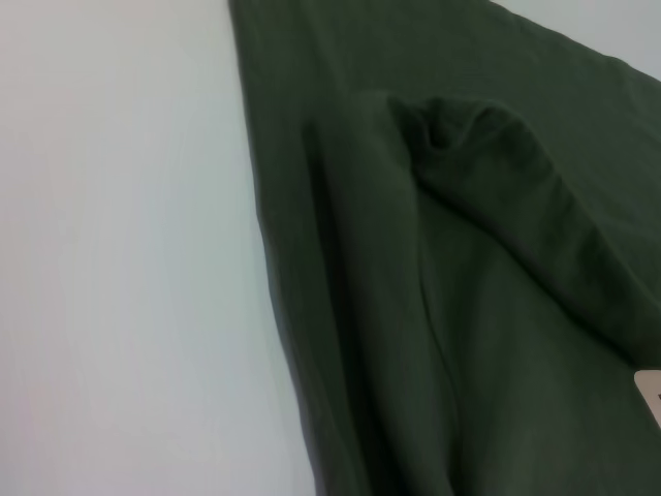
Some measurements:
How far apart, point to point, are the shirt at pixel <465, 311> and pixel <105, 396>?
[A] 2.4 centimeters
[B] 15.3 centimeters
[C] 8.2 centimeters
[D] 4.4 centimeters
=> [B]
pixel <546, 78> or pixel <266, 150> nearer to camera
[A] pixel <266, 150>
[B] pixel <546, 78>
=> [A]
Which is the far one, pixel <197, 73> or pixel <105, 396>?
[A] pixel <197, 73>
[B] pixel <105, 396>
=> [A]
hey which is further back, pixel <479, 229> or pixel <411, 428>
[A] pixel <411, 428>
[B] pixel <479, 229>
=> [B]
